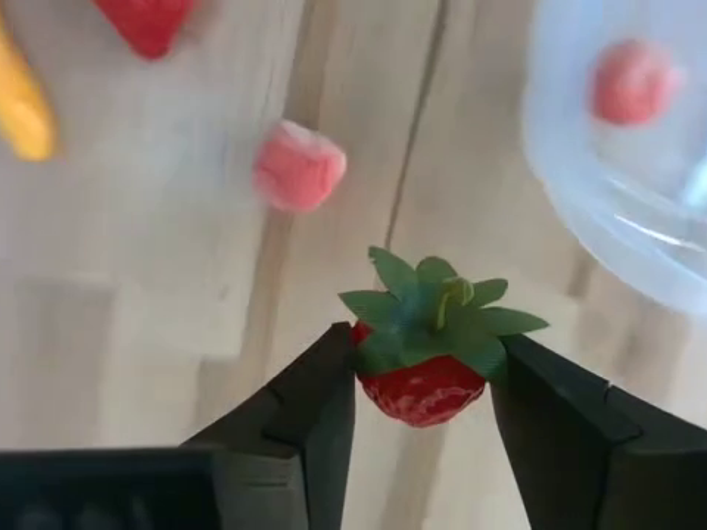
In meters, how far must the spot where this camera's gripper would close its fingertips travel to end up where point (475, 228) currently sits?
0.085

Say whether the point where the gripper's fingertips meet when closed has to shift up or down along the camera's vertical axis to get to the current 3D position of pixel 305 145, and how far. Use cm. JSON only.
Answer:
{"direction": "up", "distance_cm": 5.7}

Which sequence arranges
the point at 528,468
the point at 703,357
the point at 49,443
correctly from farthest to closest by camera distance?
the point at 703,357 → the point at 49,443 → the point at 528,468

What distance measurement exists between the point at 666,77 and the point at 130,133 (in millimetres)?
176

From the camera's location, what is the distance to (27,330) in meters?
0.169

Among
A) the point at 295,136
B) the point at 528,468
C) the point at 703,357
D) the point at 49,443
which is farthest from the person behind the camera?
the point at 703,357

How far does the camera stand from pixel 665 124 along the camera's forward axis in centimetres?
18.0

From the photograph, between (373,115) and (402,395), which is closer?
(402,395)

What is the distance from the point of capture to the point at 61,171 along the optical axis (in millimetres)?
160

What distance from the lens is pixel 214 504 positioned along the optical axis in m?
0.035

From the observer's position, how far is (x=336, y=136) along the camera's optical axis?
168 millimetres

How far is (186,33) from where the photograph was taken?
156 mm

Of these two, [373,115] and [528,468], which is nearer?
[528,468]

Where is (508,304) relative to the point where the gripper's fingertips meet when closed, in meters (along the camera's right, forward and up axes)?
(0.044, 0.081, 0.003)

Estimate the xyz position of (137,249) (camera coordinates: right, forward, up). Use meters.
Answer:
(-0.073, 0.168, 0.005)

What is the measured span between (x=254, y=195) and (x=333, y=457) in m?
0.112

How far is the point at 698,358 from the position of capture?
8.18 inches

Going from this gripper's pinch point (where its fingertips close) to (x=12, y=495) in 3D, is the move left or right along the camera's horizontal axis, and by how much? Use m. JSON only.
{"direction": "left", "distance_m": 0.043}

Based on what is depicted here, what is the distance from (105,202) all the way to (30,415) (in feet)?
0.266

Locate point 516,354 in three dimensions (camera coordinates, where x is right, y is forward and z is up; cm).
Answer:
(3.0, 8.7, -1.7)

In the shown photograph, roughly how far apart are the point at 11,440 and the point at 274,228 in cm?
11.9

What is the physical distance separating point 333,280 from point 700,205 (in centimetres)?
15.7

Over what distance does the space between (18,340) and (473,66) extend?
0.604ft

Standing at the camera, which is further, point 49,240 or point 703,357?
point 703,357

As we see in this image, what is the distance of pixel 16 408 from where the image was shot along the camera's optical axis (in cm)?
17.4

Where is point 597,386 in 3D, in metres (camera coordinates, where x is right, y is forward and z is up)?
(0.038, 0.072, -0.019)

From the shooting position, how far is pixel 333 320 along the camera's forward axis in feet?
0.597
